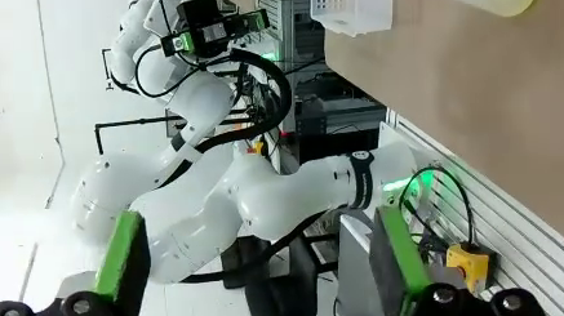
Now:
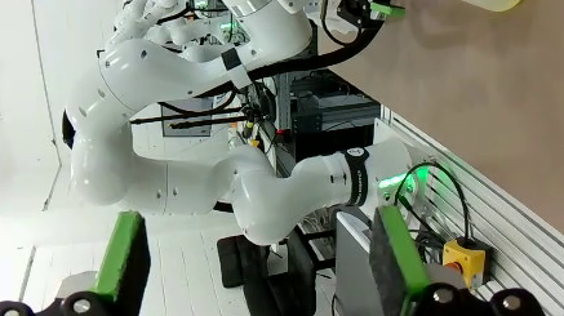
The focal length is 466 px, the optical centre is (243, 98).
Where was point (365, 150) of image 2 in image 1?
[370, 153]
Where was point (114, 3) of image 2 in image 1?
[120, 3]
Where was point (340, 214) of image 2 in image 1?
[343, 217]
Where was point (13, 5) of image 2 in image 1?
[19, 3]
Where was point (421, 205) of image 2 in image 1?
[425, 209]
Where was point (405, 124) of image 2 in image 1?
[411, 128]
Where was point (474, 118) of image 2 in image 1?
[480, 122]
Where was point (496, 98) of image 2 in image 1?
[502, 103]
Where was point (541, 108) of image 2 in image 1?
[547, 114]
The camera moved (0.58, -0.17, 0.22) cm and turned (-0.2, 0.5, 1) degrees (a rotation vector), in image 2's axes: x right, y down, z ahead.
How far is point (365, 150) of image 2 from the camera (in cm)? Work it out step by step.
Match in image 1: (370, 153)
Lens distortion: small
Corrected for the turn = (370, 153) rotated by (0.2, -0.5, -1) degrees = (367, 149)
Parallax in x = 367 − 365 = 2 px, too small to triangulate
Depth by eye ≈ 97.3 cm
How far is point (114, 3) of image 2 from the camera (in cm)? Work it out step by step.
Match in image 1: (120, 3)
Lens distortion: small
Corrected for the turn = (120, 3) rotated by (0.2, -0.5, -1) degrees = (114, 3)
Parallax in x = 114 − 114 = 0 px, too small to triangulate
Depth by eye ≈ 473.4 cm
